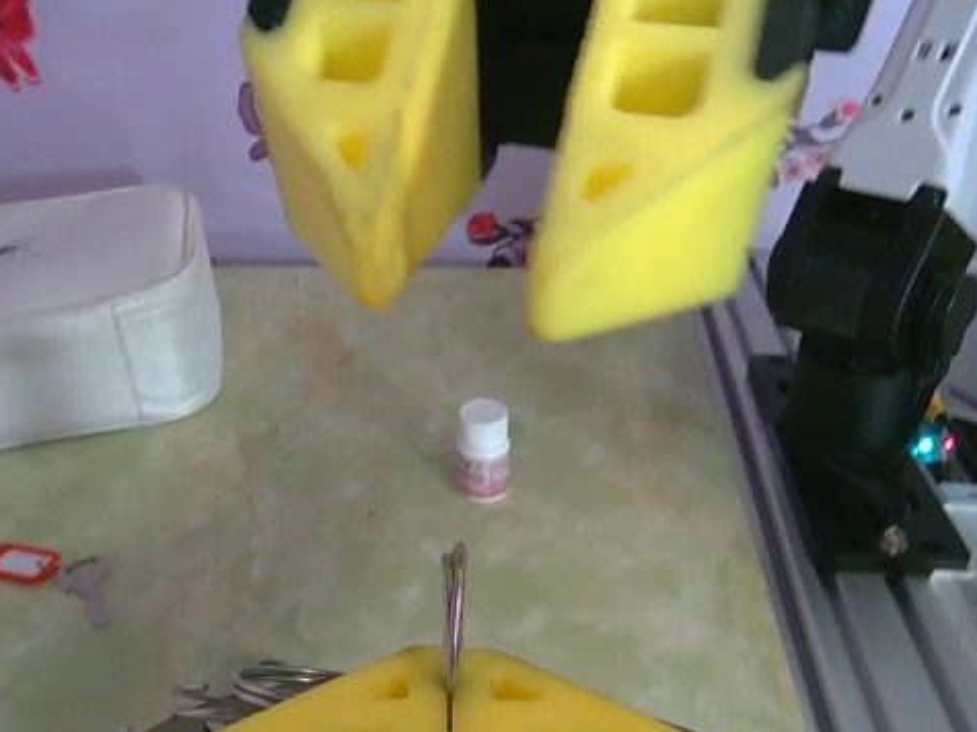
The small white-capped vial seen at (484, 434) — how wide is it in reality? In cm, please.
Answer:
2.7
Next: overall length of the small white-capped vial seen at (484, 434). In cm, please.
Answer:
5.5
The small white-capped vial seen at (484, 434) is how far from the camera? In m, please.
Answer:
0.418
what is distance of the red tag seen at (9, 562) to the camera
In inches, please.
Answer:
16.3
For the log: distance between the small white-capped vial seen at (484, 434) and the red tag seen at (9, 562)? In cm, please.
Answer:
25.3
